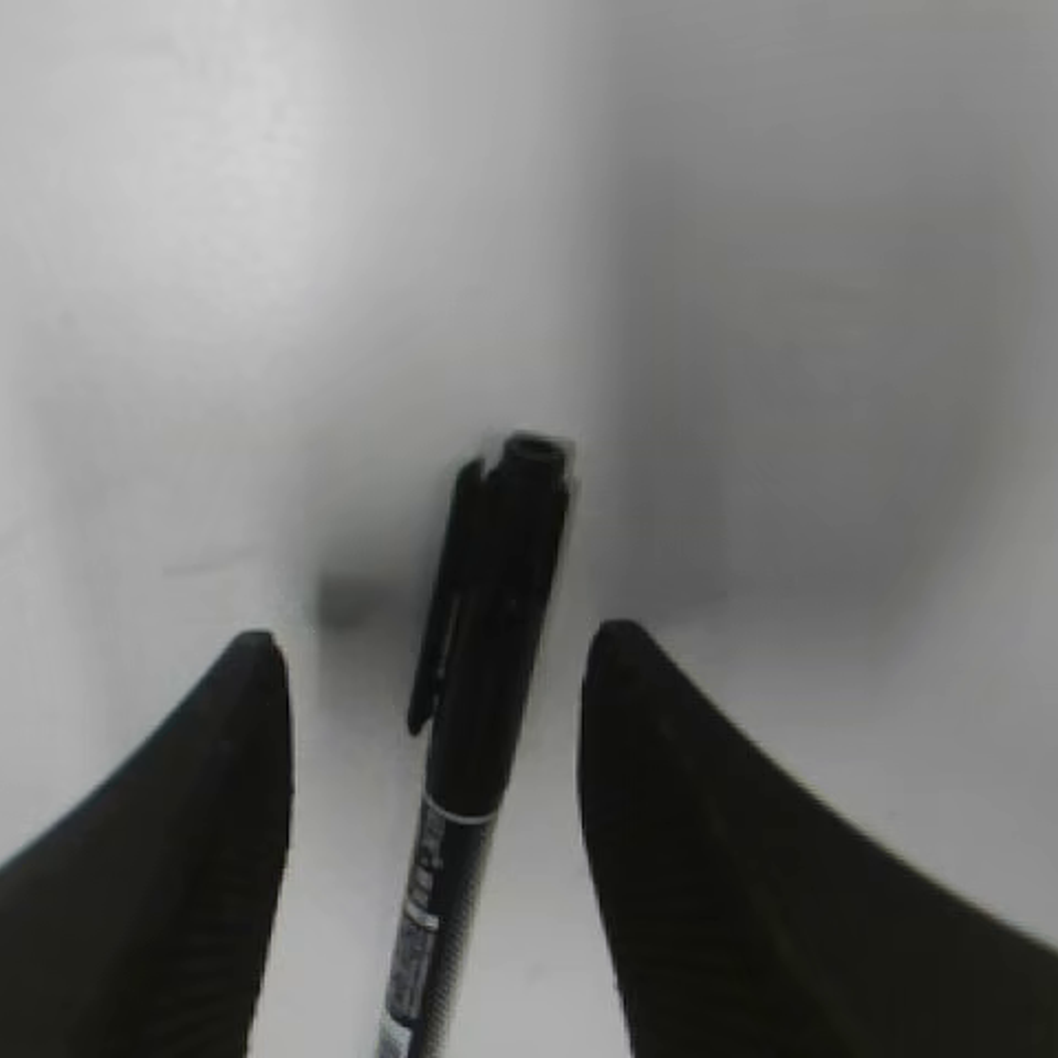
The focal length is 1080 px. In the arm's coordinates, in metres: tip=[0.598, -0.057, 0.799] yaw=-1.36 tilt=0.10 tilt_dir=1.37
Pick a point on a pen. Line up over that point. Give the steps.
Pen: pixel (486, 706)
Spot straight below the gripper: (444, 669)
Gap right in the image ≈ 0.005 m
Gap up in the image ≈ -0.004 m
Image right, in the arm's axes = (cos(yaw), sin(yaw)) = (cos(-1.36), sin(-1.36)) = (0.209, -0.978)
Image up, in the arm's axes = (-sin(yaw), cos(yaw)) = (0.978, 0.209)
Move = gap right × image right + gap up × image up = 0.005 × (0.209, -0.978) + (-0.004) × (0.978, 0.209) = (-0.003, -0.006) m
New position = tip + move = (0.598, -0.057) + (-0.003, -0.006) = (0.595, -0.063) m
Distance to move = √((-0.003)² + (-0.006)²) = 0.007 m
Lined up before moving (within 0.02 m)? 0.007 < 0.02, so yes
